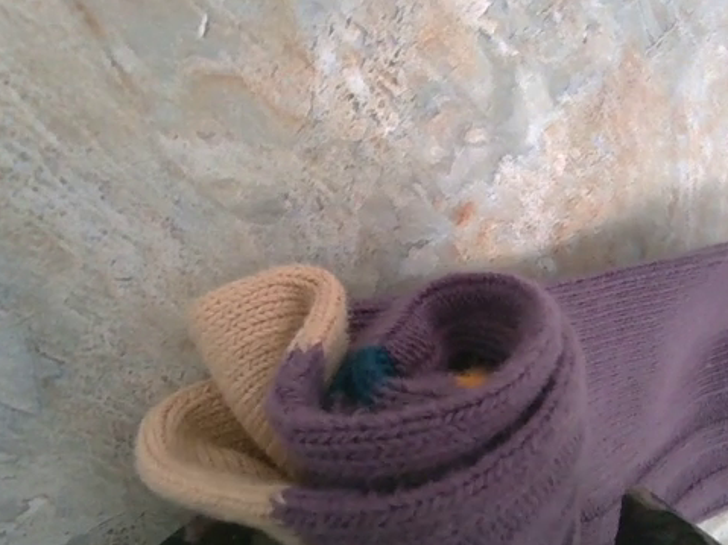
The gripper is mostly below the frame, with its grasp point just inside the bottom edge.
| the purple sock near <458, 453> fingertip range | 26 millimetres |
